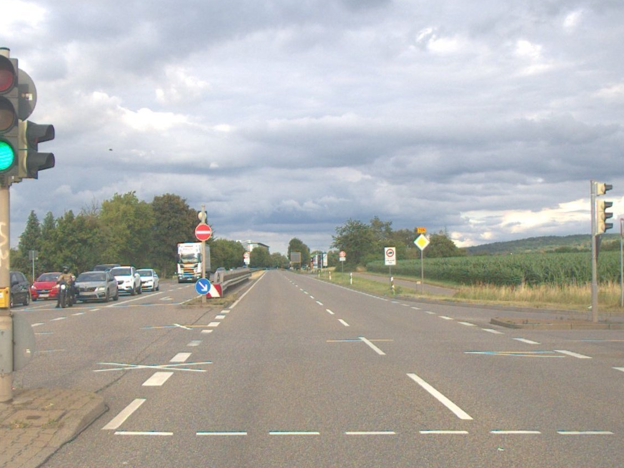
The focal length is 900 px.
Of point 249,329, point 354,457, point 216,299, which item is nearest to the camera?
point 354,457

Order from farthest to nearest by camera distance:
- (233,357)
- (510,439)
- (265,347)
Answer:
(265,347) → (233,357) → (510,439)

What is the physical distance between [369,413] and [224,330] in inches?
491

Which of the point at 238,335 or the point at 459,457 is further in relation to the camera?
the point at 238,335

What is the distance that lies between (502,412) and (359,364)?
4.72 metres

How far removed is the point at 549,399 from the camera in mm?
10632

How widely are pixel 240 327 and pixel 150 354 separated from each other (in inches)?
275

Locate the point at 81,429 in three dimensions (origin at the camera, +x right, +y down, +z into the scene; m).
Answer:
(-2.13, 1.72, 8.19)

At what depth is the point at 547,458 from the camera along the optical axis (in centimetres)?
727

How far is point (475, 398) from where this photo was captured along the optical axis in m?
10.6

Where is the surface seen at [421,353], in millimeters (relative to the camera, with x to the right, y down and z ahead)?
(1961, 2053, 16140)

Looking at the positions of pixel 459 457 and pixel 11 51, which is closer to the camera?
pixel 459 457

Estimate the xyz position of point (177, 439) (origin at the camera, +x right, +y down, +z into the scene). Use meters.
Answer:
(-1.20, 1.74, 7.93)

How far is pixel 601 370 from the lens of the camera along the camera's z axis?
549 inches

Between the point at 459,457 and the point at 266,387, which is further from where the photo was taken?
the point at 266,387

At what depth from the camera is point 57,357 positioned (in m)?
15.4

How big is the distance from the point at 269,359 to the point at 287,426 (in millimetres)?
6479

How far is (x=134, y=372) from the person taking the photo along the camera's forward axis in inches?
508

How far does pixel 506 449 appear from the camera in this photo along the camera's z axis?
25.2 ft

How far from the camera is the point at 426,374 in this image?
12.9 m

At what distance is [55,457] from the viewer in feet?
23.7

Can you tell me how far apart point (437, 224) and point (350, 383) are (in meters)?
33.3

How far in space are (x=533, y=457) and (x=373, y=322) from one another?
18.0 meters
